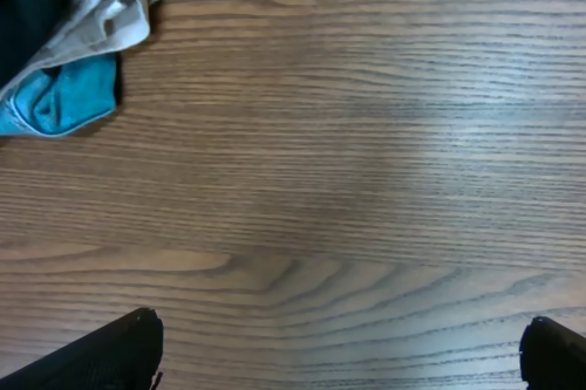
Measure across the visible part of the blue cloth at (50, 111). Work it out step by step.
Actual size ≈ 3.5 cm
Endpoints: (40, 69), (56, 135)
Size in pixels = √((56 − 40)² + (135 − 69)²) = 68 px
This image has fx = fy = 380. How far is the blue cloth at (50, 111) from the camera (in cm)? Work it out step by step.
Depth = focal length × actual size ÷ size in pixels = 380 × 3.5 ÷ 68 = 19.6 cm
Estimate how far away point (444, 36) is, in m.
0.20
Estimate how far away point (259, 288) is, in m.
0.23
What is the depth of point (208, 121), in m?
0.23
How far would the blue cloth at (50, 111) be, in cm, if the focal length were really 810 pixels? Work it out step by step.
Depth = focal length × actual size ÷ size in pixels = 810 × 3.5 ÷ 68 = 41.7 cm
